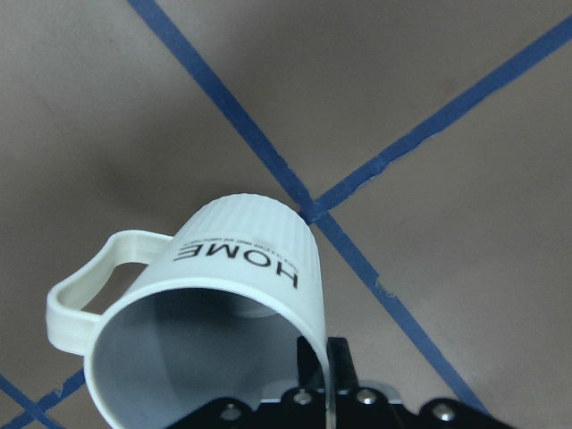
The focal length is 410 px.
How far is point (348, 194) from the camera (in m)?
0.22
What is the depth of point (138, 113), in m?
0.21
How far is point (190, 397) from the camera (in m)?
0.17
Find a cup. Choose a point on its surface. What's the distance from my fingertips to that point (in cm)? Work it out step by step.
Where the fingertips would meet: pixel (320, 364), depth ≈ 16.0 cm
Cup: pixel (206, 328), depth ≈ 21.2 cm
Ahead = object depth − fingertip depth = 21.2 − 16.0 = 5.2 cm
Right of the fingertips ≈ -5.5 cm
Down from the fingertips ≈ 0.0 cm
Distance = √(ahead² + right² + down²) = √(5.2² + (-5.5)² + 0.0²) = 7.6 cm
